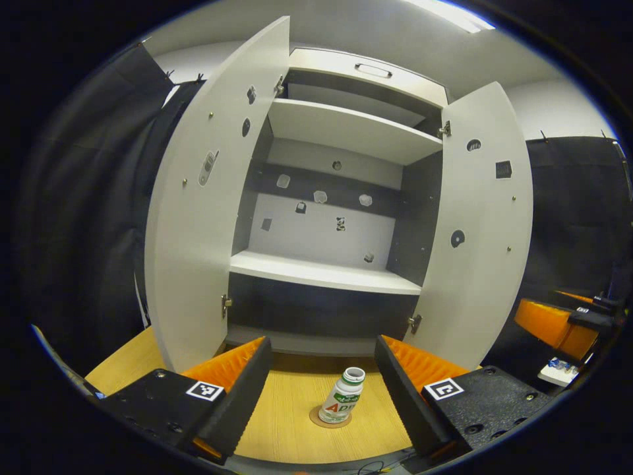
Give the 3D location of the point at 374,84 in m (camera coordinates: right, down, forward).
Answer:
(0.166, -0.519, 0.452)

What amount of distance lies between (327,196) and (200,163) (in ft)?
1.792

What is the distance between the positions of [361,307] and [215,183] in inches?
26.70

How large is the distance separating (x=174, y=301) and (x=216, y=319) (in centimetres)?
17.5

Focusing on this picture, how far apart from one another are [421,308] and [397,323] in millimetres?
133

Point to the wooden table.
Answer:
[287,422]

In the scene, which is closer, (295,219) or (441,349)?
(441,349)

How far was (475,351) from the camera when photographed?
0.246 m

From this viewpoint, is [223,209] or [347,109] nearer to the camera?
[223,209]

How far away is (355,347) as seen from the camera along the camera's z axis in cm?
46.7

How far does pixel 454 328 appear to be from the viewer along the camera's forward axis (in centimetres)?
32.2

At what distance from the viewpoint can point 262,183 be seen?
69.8 centimetres

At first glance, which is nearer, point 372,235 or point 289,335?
point 289,335

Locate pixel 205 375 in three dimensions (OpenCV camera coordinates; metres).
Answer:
(-0.063, 0.085, 0.080)

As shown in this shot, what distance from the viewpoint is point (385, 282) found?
0.525 metres

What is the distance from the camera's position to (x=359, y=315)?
0.683 metres

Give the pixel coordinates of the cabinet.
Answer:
[320,271]

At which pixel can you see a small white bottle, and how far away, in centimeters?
(342,394), 26.6 centimeters

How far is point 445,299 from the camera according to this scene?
381 millimetres

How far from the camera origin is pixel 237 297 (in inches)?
19.79
